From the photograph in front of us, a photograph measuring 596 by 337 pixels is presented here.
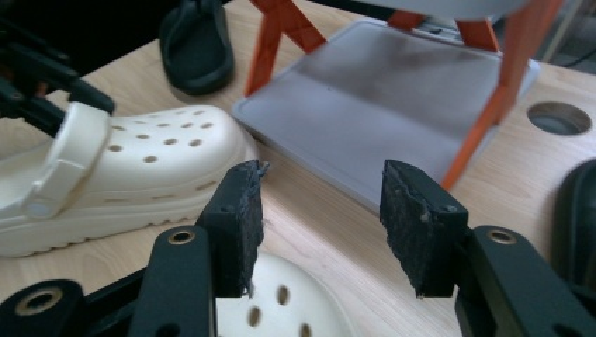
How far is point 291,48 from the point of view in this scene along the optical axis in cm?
43.7

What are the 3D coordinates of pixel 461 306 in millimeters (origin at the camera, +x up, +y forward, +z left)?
(-32, 71, -39)

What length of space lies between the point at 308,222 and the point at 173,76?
0.271 meters

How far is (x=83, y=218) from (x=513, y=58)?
327 mm

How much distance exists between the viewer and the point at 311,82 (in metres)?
0.361

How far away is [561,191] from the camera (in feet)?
0.735

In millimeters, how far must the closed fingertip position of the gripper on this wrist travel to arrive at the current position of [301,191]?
161

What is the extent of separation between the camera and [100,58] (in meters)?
0.561

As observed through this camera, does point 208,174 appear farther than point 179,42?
No

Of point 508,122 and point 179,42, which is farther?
point 179,42

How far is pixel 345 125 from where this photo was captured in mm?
305

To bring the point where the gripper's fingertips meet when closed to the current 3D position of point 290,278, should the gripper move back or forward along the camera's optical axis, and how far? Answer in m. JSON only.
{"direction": "forward", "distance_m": 0.049}

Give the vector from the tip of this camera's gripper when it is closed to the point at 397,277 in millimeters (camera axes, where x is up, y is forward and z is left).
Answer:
(-68, 101, -61)

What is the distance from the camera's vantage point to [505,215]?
0.231 meters

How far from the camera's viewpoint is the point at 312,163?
27.9cm

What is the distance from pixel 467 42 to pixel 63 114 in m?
0.417

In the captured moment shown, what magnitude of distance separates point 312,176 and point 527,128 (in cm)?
20.6

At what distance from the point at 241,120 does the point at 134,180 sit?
0.438 ft

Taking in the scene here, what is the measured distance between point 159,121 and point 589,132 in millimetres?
380

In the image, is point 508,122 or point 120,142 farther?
point 508,122

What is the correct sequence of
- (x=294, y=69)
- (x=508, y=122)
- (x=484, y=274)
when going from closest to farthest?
(x=484, y=274)
(x=508, y=122)
(x=294, y=69)

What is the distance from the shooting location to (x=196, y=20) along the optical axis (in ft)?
1.521

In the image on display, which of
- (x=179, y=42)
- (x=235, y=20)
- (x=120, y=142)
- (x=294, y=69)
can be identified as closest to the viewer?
(x=120, y=142)

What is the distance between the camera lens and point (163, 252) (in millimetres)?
64

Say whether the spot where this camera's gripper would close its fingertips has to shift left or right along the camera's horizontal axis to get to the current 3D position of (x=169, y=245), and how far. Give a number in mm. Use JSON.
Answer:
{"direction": "left", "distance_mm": 37}

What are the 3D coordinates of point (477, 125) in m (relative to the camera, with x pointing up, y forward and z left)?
(0.030, 0.210, -0.125)

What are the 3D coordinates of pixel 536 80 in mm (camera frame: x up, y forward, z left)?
(95, 324, -257)
